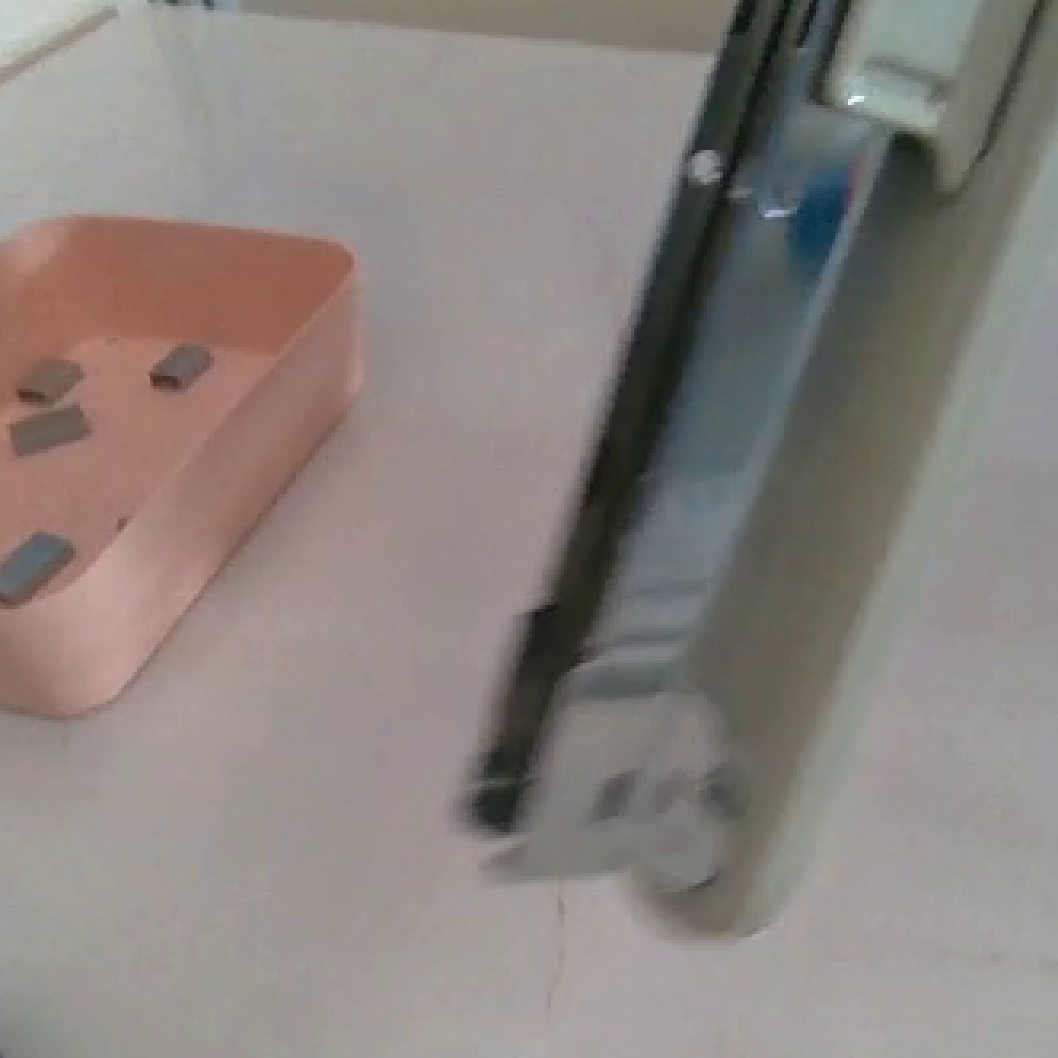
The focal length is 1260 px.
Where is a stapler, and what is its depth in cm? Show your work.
Pixel: (820, 399)
Edges: (636, 314), (952, 442)
Size in the image = √((952 − 636)² + (442 − 314)²) = 341 px
Actual size ≈ 3.6 cm
Depth = focal length × actual size ÷ size in the image = 1260 × 3.6 ÷ 341 = 13.3 cm
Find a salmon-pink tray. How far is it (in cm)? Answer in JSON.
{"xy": [243, 447], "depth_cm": 34.8}
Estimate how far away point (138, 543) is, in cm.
31.1
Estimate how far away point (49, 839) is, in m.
0.30
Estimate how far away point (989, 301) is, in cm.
12.7
